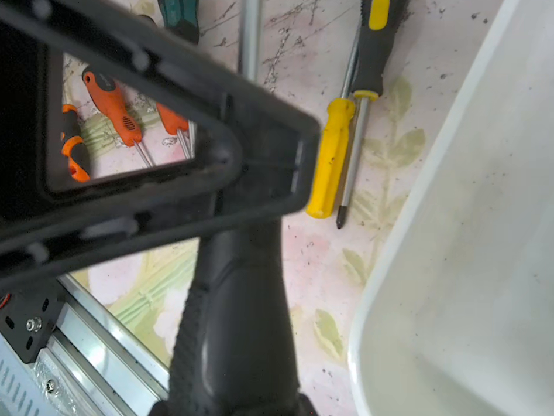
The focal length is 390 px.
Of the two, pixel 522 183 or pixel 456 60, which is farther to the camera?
pixel 456 60

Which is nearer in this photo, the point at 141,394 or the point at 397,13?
the point at 397,13

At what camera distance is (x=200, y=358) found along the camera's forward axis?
7.1cm

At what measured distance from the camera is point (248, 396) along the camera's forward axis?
72 millimetres

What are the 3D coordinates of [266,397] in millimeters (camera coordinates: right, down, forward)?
(-2, 32, 73)

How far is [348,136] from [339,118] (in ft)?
0.038

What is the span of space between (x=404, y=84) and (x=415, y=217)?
107mm

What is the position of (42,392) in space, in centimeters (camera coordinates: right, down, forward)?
(-20.3, 14.9, 32.2)

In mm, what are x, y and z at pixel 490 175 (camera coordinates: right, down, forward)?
(108, -16, 219)

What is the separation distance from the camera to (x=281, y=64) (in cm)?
28.0

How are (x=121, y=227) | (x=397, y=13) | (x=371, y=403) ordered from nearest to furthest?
(x=121, y=227) → (x=371, y=403) → (x=397, y=13)

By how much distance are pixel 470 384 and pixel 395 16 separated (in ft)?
0.615

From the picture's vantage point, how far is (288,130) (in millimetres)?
68

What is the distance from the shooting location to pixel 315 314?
24.7 cm

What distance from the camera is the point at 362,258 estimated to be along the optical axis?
24.2cm

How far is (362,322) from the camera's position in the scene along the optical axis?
0.170 metres

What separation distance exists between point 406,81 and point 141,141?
8.12 inches

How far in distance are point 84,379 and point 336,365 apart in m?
0.209

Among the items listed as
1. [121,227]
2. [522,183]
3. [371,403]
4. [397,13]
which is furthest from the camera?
[397,13]

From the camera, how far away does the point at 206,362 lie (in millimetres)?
71

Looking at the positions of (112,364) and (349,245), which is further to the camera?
(112,364)

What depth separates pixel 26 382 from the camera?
1.083 ft
